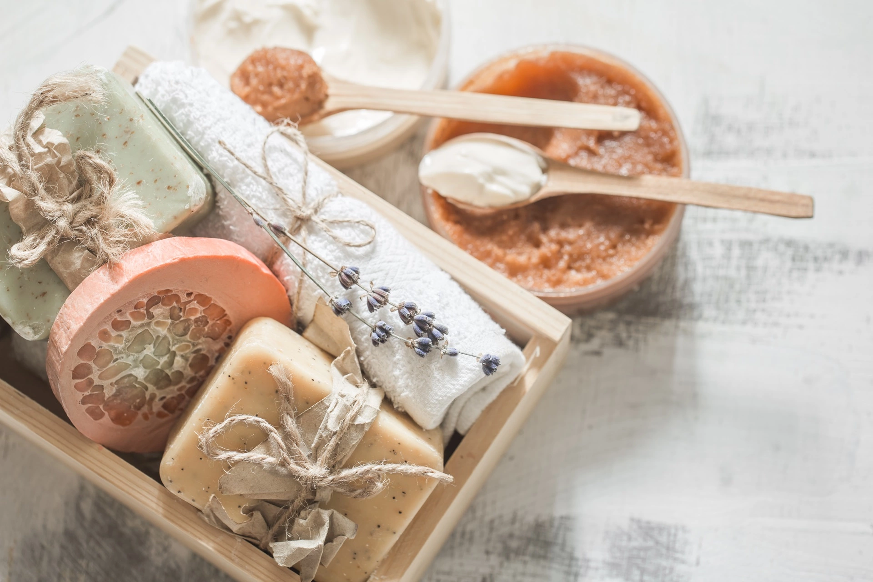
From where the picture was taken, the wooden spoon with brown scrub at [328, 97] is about 34 cm away.
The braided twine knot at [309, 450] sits 27 cm from the camera.
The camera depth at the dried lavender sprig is 29 cm.
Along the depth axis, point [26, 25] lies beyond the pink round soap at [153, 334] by 10 cm.
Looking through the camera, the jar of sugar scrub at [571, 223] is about 35 cm away.
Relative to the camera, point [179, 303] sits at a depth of 28 cm.
